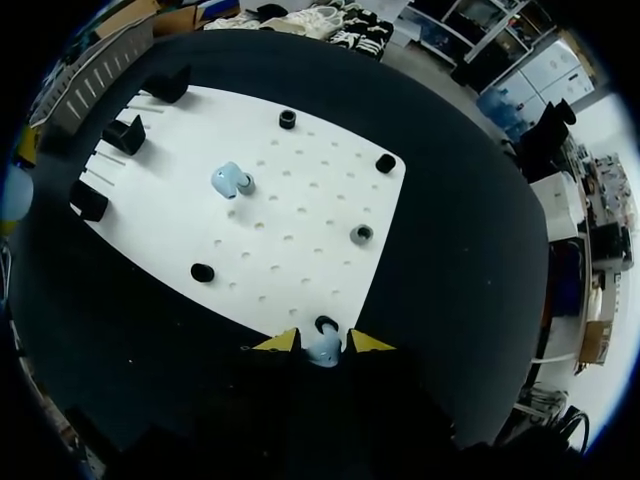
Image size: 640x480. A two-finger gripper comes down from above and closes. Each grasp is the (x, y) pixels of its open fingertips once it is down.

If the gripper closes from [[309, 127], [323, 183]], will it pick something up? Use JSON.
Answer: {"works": false, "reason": "misses"}

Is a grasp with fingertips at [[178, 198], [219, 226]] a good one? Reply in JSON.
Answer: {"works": false, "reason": "slips"}

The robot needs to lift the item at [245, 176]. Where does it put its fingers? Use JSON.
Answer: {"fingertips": [[199, 187], [277, 202]]}

